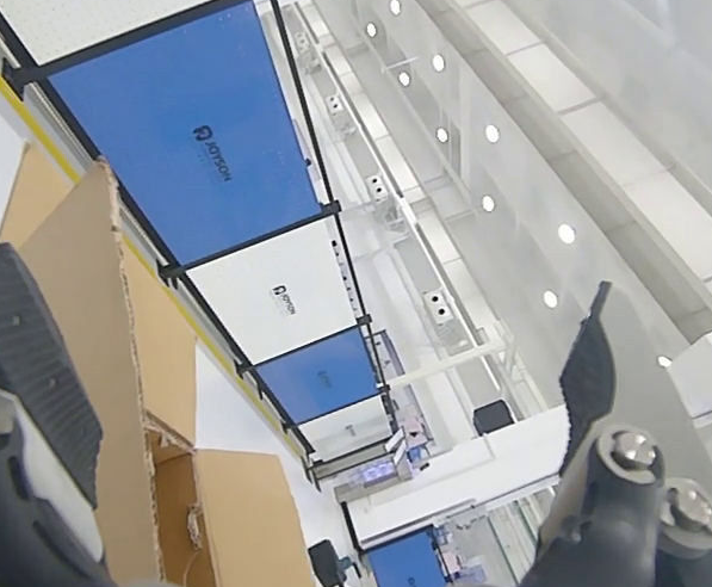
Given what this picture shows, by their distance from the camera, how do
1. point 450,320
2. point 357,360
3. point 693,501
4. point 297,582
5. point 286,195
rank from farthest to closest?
point 450,320 > point 357,360 > point 286,195 > point 297,582 > point 693,501

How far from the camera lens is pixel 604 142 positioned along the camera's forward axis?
20.360 feet

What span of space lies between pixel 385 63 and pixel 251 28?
586.7cm

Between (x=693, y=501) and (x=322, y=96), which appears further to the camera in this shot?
(x=322, y=96)

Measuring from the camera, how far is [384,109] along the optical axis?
7904 mm

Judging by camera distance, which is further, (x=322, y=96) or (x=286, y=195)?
(x=322, y=96)

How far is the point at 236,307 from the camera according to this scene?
3.883m

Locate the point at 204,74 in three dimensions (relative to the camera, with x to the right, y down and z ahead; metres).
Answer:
(-0.673, -0.982, 2.450)

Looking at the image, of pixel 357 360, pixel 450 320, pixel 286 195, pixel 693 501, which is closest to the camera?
pixel 693 501

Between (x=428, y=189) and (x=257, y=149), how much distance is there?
5404 millimetres

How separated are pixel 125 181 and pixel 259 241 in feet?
3.027

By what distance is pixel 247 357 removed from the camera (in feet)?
14.324

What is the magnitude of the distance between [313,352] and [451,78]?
4.792 meters

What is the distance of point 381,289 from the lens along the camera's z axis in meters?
7.533

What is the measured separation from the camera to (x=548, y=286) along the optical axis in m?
7.527

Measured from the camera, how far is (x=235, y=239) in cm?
336.5

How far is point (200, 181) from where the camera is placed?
293.7 cm

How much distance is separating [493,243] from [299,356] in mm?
4315

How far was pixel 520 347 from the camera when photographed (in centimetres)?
739.6

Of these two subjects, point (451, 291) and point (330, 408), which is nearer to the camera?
point (330, 408)

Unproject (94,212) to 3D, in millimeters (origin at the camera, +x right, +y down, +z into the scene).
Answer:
(-108, -33, 227)

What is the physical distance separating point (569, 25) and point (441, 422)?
188.32 inches

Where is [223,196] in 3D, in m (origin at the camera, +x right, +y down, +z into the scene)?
(-0.722, -0.536, 3.074)
